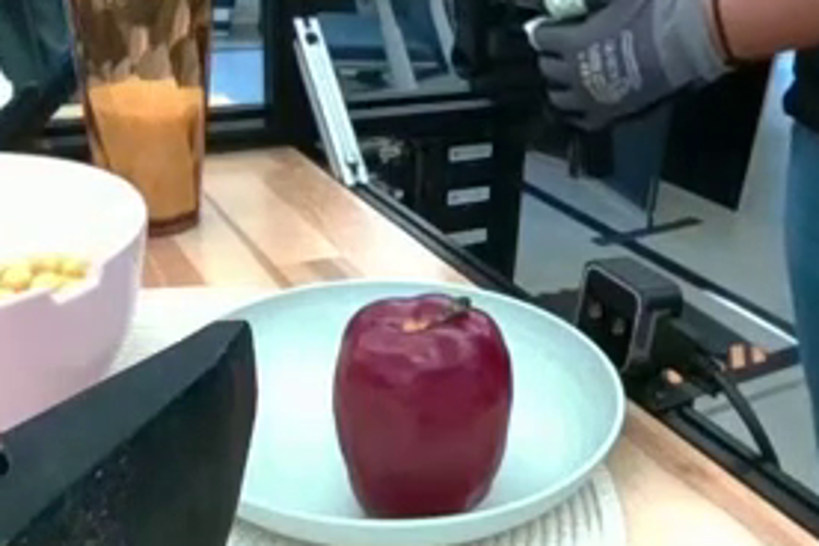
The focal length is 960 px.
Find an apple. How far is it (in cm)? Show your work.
Position in the image: (422, 402)
Endpoints: (424, 295), (424, 517)
Span in the image = 517 - 295 = 222 px
Actual span ≈ 8.0 cm
Depth = focal length × actual span / span in the image = 960 × 8.0 / 222 = 34.6 cm
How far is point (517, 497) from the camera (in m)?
0.376
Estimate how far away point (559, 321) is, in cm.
47.0
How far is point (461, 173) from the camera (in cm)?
93.9
